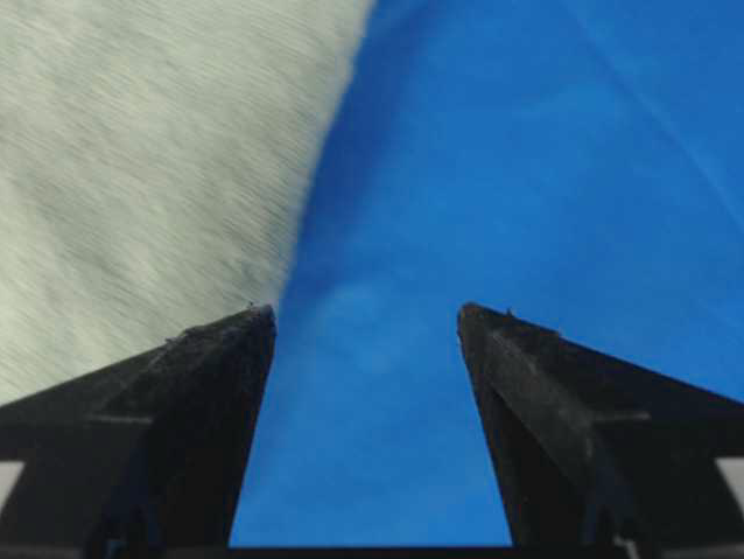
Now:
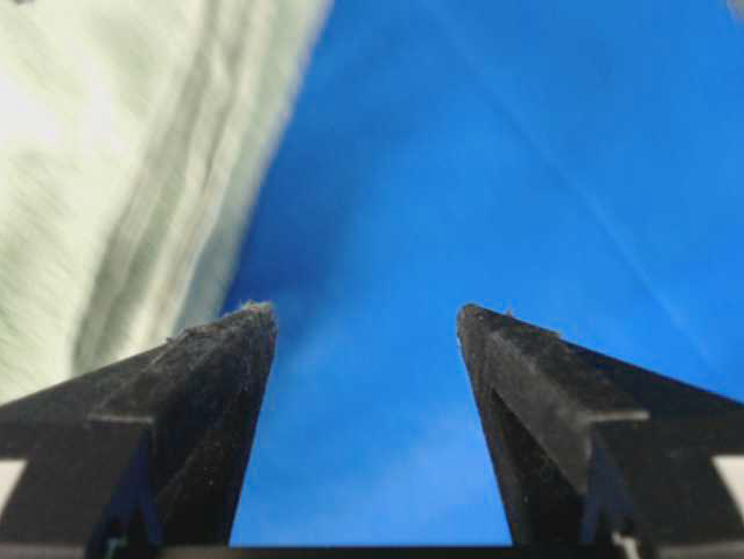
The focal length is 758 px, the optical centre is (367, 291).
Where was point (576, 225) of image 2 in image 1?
[680, 187]
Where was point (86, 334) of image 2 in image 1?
hidden
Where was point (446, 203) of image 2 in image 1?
[531, 168]
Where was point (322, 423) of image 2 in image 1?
[407, 429]
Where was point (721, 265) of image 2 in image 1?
out of view
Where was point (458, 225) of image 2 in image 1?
[547, 194]
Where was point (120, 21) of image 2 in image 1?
out of view
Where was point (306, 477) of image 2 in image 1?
[393, 489]
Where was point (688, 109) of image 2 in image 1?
out of view
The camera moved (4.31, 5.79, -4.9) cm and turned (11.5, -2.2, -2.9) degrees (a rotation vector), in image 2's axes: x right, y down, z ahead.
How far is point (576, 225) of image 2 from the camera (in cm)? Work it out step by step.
In image 1: (680, 187)
Lens distortion: small
Corrected for the turn = (680, 187) rotated by (-11.5, 2.2, 2.9) degrees = (714, 356)
Disparity in x = 714 - 576 = 138 px
Pixels from centre = 714 - 367 = 347 px
Depth = (focal length × move right - pixels from centre × move ahead) / disparity = (758 × 4.31 - 347 × (-4.9)) / 138 = (3266.98 - (-1700.3)) / 138 = 4967.28 / 138 = 36.0 cm
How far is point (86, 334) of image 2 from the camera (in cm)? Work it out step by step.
In image 1: hidden, so can't triangulate
Depth by eye ≈ 29.6 cm
